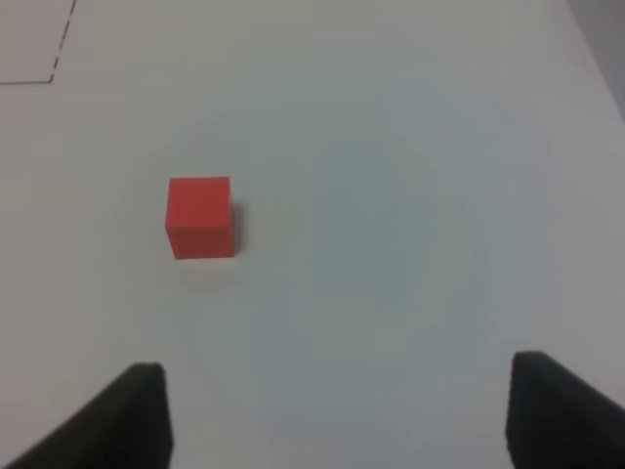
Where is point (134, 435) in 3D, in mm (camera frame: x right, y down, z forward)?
(-30, 33, 100)

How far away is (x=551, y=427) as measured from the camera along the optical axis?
10.0cm

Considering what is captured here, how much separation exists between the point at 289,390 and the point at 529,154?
0.266 metres

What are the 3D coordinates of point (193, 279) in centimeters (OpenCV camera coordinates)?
(-7.8, 2.8, 39.6)

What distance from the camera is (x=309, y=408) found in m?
0.344

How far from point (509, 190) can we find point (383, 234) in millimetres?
105

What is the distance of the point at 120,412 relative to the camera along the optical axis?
0.095 meters

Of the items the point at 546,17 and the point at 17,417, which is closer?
the point at 17,417

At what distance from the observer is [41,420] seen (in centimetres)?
34.0

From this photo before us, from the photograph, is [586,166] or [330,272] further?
[586,166]

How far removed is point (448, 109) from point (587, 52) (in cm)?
15.5

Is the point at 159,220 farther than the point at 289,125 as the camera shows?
No

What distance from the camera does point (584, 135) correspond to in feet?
1.563

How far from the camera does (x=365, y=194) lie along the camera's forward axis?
44.1 cm

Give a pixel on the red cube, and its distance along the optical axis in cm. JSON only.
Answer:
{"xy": [200, 218], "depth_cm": 38.0}

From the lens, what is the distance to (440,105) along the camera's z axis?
49.9 centimetres

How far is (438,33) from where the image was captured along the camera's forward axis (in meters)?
0.556

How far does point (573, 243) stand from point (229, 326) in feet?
0.802
